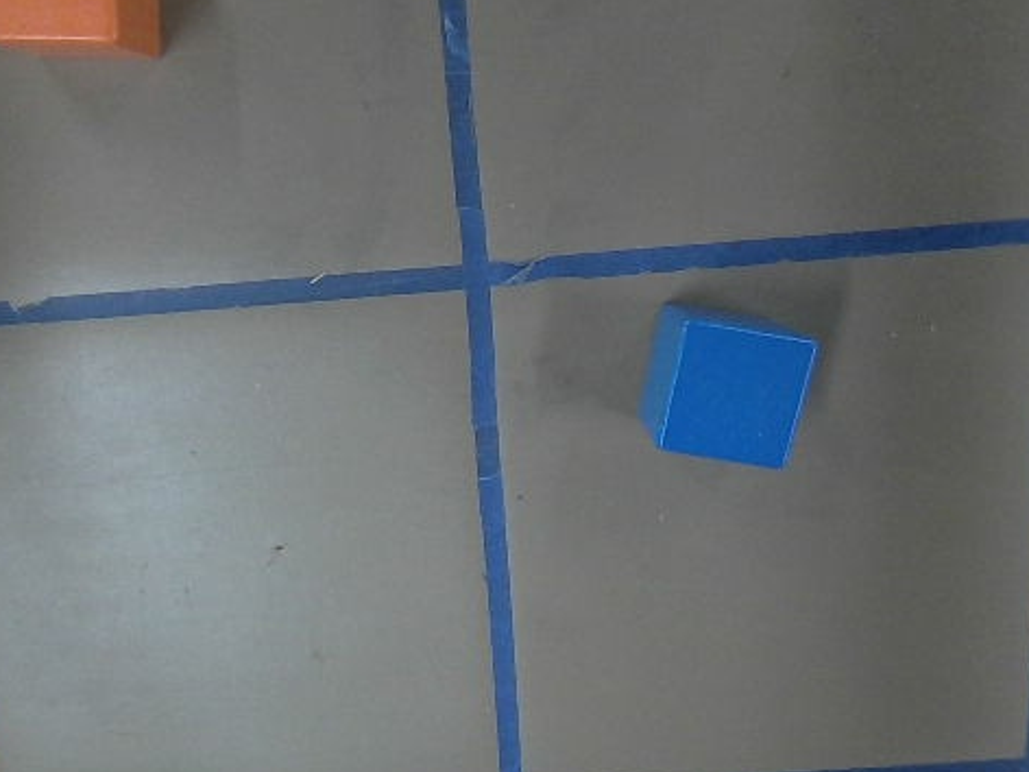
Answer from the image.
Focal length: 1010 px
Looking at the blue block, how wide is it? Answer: About 5.7 cm.
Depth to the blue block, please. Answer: About 36.3 cm.
